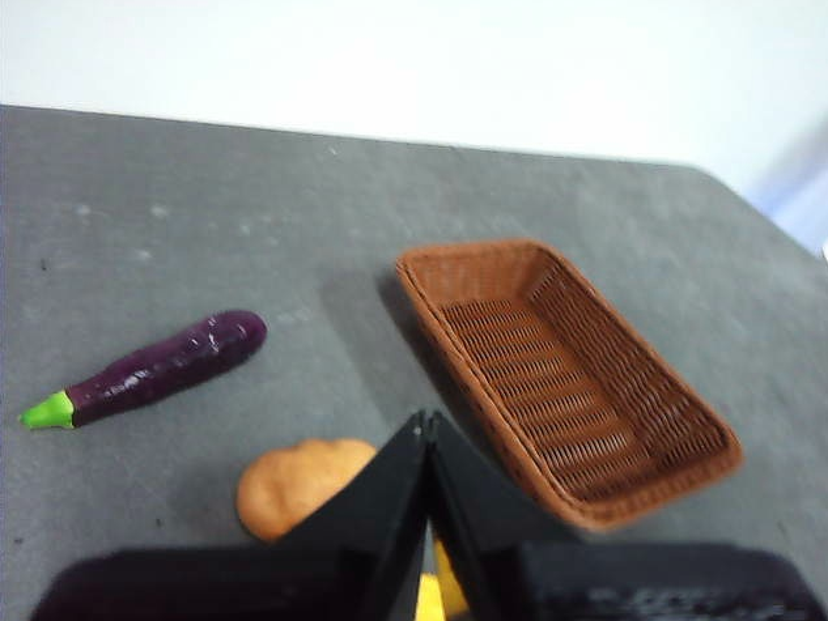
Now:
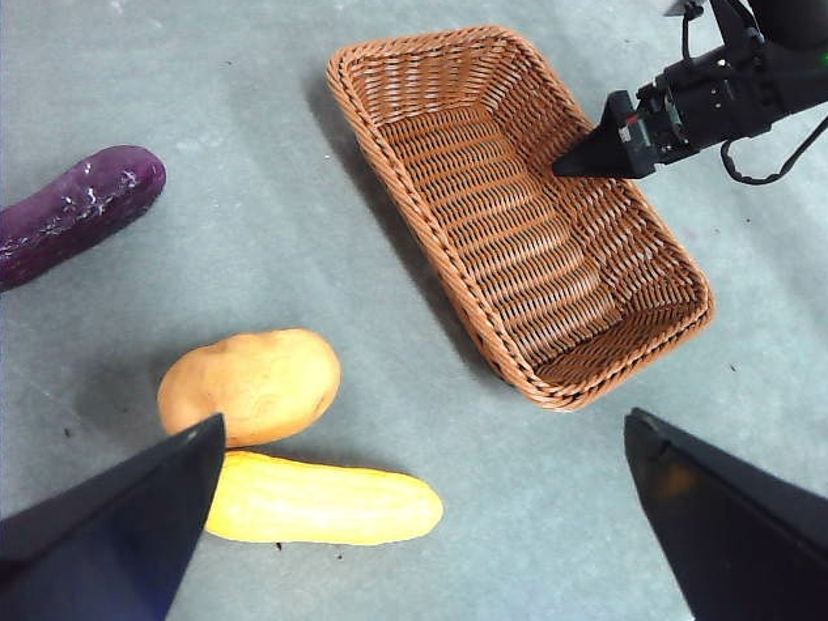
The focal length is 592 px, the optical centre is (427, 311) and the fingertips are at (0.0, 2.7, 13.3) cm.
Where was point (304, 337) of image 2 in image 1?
[360, 445]
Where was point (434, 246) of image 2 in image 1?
[482, 396]
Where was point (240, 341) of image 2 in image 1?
[309, 443]
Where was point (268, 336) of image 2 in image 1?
[333, 441]
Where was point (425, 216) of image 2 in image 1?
[475, 372]
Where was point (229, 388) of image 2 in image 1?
[297, 478]
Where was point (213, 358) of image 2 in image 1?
[287, 454]
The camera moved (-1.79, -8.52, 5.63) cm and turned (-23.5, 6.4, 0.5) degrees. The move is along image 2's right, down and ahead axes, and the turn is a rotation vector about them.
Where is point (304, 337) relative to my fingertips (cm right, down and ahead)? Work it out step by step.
Match in image 1: (360, 445)
Lens distortion: small
Corrected for the turn = (360, 445) rotated by (23.5, -6.4, -0.5) degrees = (292, 199)
Parallax in y = 199 - 337 = -138 px
Pixels from centre = 199 - 311 = -112 px
Depth = (focal length * move down - pixels from centre * move ahead) / parallax = (592 * (-8.52) - (-112) * 5.63) / (-138) = (-5043.84 - (-630.56)) / (-138) = -4413.28 / (-138) = 32.0 cm
Right of the camera = (x - centre x) * depth / focal length = (304 - 427) * 32.0 / 592 = -6.6 cm
Down from the camera = (y - centre y) * depth / focal length = (337 - 311) * 32.0 / 592 = 1.4 cm
Offset = (right, down, depth) - fingertips = (-6.6, 1.4, 32.0) - (0.0, 2.7, 13.3) = (-6.6, -1.3, 18.7) cm
Between the fingers? no
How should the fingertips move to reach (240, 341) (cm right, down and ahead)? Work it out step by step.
Match in image 1: (309, 443)
Lens distortion: small
Corrected for the turn = (309, 443) rotated by (23.5, -6.4, -0.5) degrees = (239, 198)
Parallax in y = 198 - 341 = -143 px
Pixels from centre = 198 - 311 = -113 px
Depth = (focal length * move down - pixels from centre * move ahead) / parallax = (592 * (-8.52) - (-113) * 5.63) / (-143) = (-5043.84 - (-636.19)) / (-143) = -4407.65 / (-143) = 30.8 cm
Right of the camera = (x - centre x) * depth / focal length = (240 - 427) * 30.8 / 592 = -9.7 cm
Down from the camera = (y - centre y) * depth / focal length = (341 - 311) * 30.8 / 592 = 1.6 cm
Offset = (right, down, depth) - fingertips = (-9.7, 1.6, 30.8) - (0.0, 2.7, 13.3) = (-9.7, -1.1, 17.5) cm
Between the fingers? no
